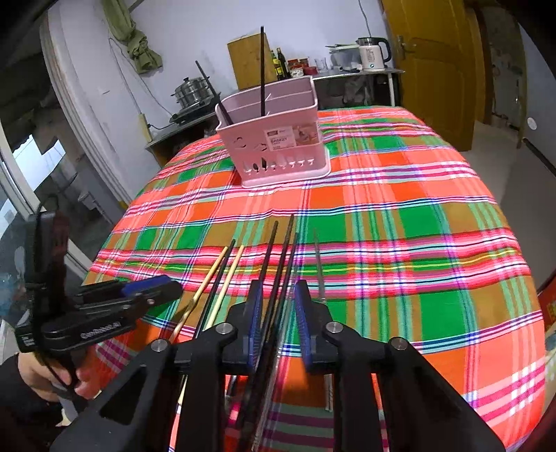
Q1. Estimate the extra distance from the camera to the surface at 275,176 compared with the surface at 356,298.
A1. 0.153 metres.

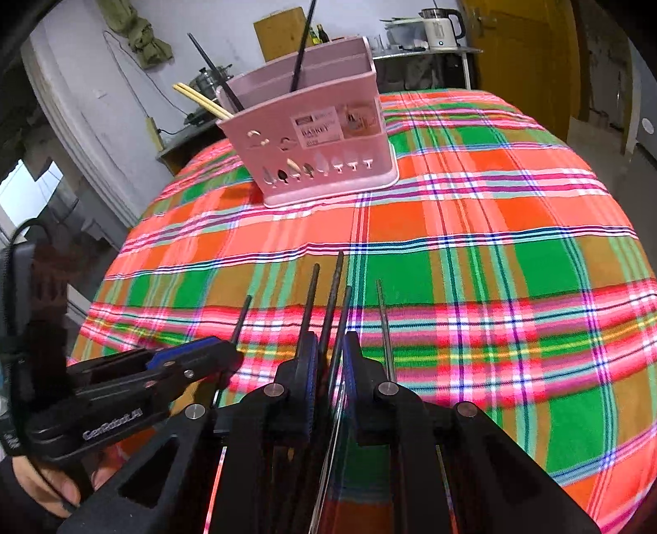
Q2. Estimate the extra distance from the camera to the surface at 154,238 compared with the surface at 512,349.
A2. 0.227 metres.

